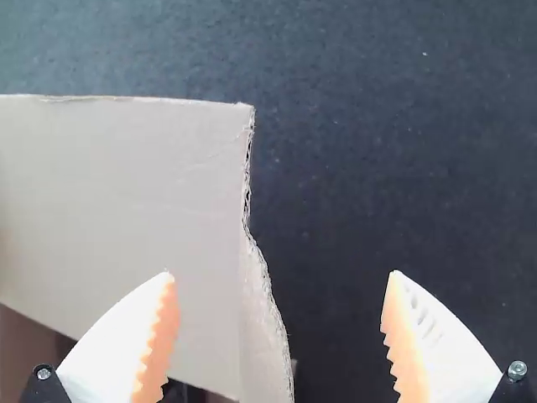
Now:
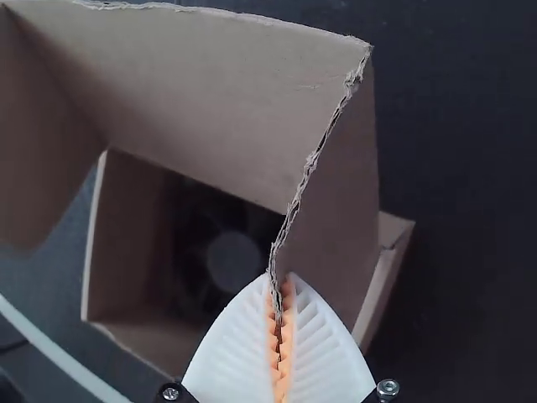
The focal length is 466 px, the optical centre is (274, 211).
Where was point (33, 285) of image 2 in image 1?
out of view
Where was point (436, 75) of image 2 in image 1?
[321, 221]
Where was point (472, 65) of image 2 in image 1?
[361, 207]
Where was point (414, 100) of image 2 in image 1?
[297, 250]
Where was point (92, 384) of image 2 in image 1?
out of view
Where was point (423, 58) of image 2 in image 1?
[307, 204]
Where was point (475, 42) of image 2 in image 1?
[364, 180]
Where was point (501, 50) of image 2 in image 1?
[393, 185]
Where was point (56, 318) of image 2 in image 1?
out of view
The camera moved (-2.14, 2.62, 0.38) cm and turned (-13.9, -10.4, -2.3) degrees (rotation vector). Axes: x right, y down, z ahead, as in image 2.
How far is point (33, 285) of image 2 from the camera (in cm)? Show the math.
Same point in image 1: out of view, so can't triangulate
Depth by eye ≈ 45.2 cm
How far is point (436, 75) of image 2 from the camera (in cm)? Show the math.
Same point in image 1: (321, 221)
Lens distortion: too large to triangulate
Depth by eye ≈ 26.0 cm
